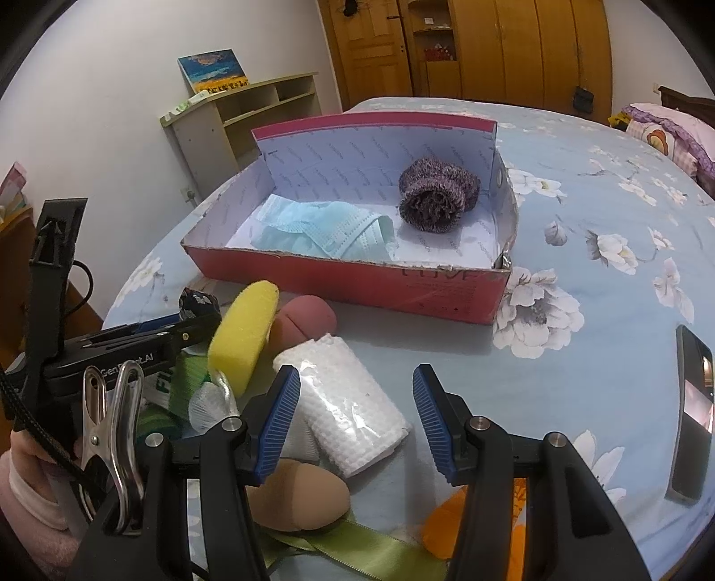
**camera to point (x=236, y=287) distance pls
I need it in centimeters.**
Depth: 23.9cm.

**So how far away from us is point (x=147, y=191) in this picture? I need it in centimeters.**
Close to 102.1cm.

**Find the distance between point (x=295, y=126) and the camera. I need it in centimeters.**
Roughly 25.8cm from the viewpoint.

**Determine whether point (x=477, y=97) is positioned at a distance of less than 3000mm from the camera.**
yes

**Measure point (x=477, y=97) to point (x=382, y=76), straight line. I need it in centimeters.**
roughly 118.7cm

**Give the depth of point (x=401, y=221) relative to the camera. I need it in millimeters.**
Maybe 248mm.

